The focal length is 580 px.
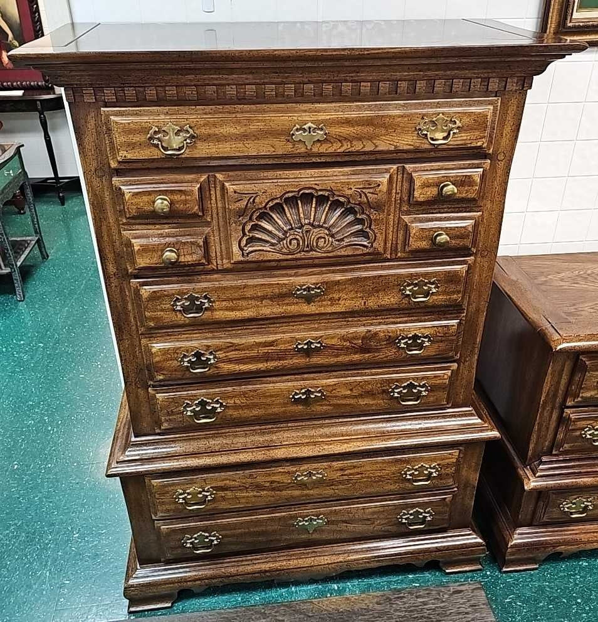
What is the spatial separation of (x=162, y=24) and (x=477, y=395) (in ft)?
4.56

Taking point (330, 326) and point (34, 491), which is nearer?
point (330, 326)

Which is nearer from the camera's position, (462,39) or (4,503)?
(462,39)

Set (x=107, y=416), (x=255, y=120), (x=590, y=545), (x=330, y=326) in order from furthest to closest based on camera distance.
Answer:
1. (x=107, y=416)
2. (x=590, y=545)
3. (x=330, y=326)
4. (x=255, y=120)

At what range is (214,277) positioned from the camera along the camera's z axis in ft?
4.24

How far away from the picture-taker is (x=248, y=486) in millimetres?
1561

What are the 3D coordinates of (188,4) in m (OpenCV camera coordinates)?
(-0.29, -0.82, 1.57)

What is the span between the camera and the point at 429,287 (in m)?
1.36

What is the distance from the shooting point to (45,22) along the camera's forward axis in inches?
164

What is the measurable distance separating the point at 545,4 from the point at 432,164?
76cm

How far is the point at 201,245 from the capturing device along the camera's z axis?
1237 mm

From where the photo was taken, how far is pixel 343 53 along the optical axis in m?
1.08

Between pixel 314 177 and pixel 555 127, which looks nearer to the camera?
pixel 314 177

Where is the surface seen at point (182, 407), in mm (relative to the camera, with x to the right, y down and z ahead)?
(-285, 237, 1436)

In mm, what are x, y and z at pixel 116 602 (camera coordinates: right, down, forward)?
(-520, 831, 1671)

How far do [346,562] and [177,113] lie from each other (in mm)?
1294

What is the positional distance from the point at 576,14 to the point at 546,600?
1643mm

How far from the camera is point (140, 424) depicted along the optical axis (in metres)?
1.46

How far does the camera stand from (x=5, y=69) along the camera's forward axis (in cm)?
423

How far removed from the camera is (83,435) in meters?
2.26

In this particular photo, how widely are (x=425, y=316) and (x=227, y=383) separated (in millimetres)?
506

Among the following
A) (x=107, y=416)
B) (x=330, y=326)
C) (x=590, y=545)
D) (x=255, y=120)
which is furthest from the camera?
(x=107, y=416)

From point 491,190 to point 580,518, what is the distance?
1.10 meters
